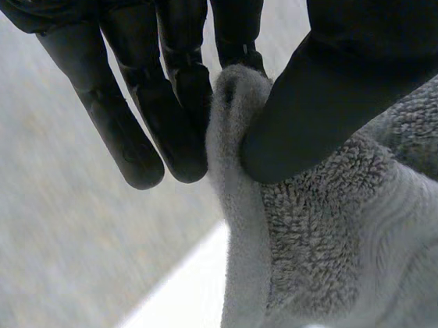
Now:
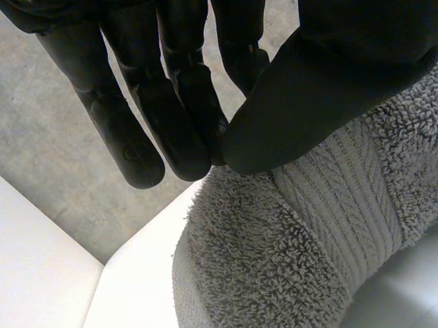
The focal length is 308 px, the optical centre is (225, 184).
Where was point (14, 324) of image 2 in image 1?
out of view
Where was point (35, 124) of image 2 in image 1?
out of view
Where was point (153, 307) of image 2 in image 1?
out of view
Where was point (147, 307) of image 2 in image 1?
out of view
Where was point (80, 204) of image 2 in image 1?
[35, 323]
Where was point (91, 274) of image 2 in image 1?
out of view
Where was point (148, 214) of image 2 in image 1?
[112, 325]
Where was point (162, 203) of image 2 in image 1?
[127, 311]
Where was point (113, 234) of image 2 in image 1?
out of view
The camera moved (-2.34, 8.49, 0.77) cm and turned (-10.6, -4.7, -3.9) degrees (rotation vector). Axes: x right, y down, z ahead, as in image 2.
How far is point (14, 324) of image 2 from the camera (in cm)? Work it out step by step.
Match in image 1: out of view, so can't triangulate
Estimated depth ~ 37.4 cm
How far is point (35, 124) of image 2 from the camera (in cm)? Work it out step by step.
Match in image 1: out of view, so can't triangulate
Estimated depth ~ 57.6 cm
